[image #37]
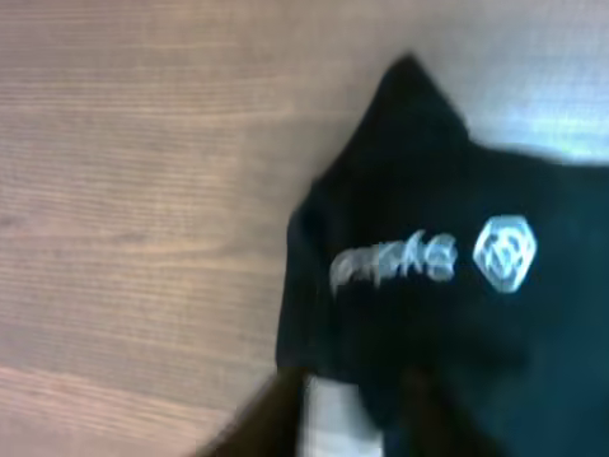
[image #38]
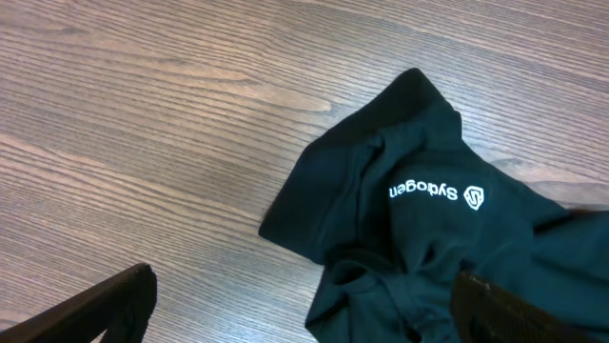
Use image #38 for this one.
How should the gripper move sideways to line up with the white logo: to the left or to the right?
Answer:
right
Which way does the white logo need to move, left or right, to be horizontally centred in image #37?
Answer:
left
